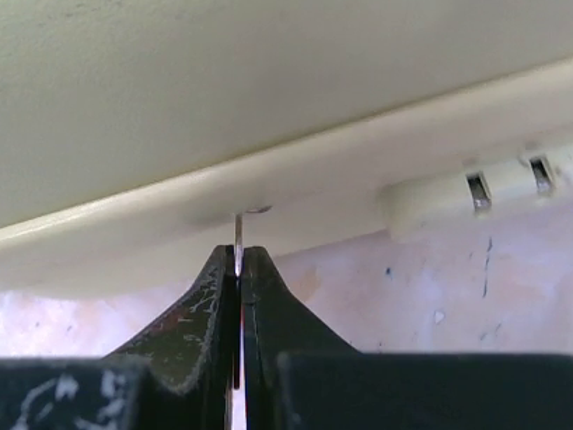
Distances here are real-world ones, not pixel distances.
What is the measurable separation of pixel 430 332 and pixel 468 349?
0.015 meters

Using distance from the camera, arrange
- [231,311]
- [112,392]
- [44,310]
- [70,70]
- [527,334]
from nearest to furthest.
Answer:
[112,392]
[70,70]
[231,311]
[527,334]
[44,310]

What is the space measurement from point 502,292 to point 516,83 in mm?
147

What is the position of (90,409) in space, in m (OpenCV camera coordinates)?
(-0.012, 0.011, 0.032)

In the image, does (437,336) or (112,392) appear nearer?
(112,392)

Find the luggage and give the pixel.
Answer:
(229,10)

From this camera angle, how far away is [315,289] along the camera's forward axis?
235 millimetres

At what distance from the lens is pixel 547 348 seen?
0.705ft

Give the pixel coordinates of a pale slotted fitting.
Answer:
[537, 179]

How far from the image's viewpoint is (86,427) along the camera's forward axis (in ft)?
0.104

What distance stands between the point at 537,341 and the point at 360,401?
0.207 m

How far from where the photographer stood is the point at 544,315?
21.8cm

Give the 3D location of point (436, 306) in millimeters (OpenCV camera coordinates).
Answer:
(60, 36, 225)

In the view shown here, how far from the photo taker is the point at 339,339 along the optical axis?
0.289 feet

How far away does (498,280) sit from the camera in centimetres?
22.5

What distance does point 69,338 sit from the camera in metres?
0.246

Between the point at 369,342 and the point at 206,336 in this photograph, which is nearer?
the point at 206,336

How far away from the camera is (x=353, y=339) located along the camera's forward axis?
0.227m

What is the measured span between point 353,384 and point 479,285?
20.5 cm
